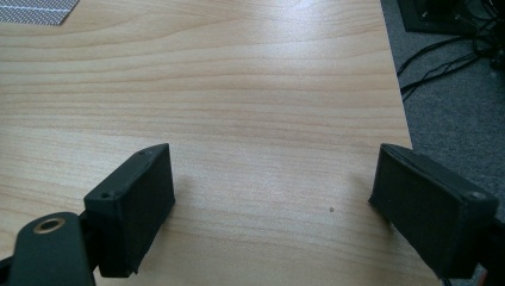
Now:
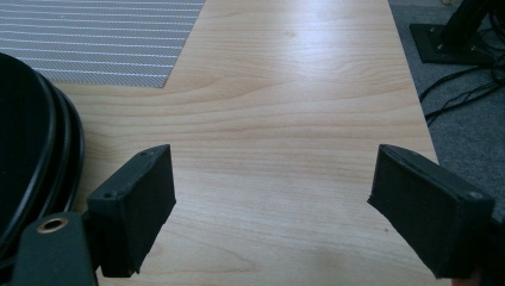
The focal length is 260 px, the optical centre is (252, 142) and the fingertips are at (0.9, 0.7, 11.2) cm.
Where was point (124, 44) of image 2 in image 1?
out of view
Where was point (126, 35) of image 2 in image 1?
out of view
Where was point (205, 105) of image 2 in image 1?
[114, 48]
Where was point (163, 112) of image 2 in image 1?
[56, 57]
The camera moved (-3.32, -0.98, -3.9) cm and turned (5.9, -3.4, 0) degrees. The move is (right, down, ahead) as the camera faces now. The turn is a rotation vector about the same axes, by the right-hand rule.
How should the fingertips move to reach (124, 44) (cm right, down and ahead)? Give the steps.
Same point in image 1: out of view, so can't triangulate
Depth by eye ≈ 23.9 cm
Right of the camera = (x − centre x) × depth / focal length = (124 − 252) × 23.9 / 260 = -11.8 cm
Down from the camera = (y − centre y) × depth / focal length = (44 − 142) × 23.9 / 260 = -9.0 cm
Offset = (right, down, depth) − fingertips = (-11.8, -9.0, 23.9) − (0.9, 0.7, 11.2) = (-12.7, -9.7, 12.7) cm
Between the fingers? no
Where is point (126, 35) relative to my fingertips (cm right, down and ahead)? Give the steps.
Same point in image 1: out of view, so can't triangulate
Depth by eye ≈ 24.8 cm
Right of the camera ≈ -12.1 cm
Down from the camera ≈ -10.4 cm
Offset = (right, down, depth) − fingertips = (-12.1, -10.4, 24.8) − (0.9, 0.7, 11.2) = (-13.0, -11.1, 13.6) cm
Between the fingers? no
